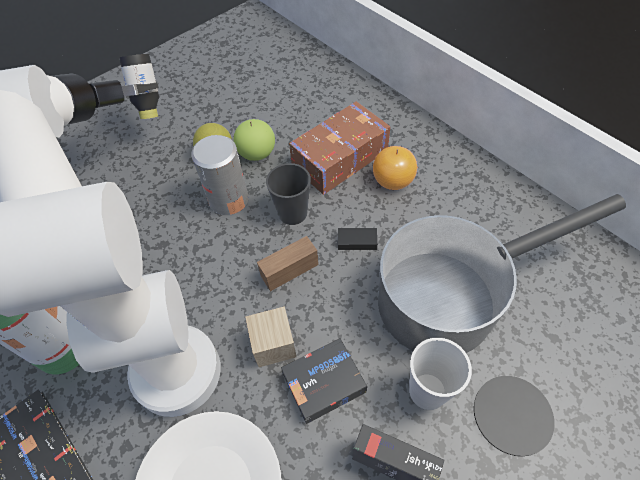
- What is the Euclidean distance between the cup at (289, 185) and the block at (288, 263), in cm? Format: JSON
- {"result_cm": 14.4}
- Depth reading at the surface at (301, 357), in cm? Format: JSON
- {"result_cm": 63.3}
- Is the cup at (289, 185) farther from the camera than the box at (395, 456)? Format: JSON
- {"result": true}
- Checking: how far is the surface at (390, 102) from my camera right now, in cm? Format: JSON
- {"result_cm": 93.1}
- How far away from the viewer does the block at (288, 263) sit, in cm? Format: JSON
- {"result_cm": 69.5}
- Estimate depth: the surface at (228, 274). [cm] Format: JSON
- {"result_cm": 73.7}
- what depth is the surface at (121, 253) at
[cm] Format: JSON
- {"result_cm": 36.9}
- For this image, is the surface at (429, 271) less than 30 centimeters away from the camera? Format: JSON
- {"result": false}
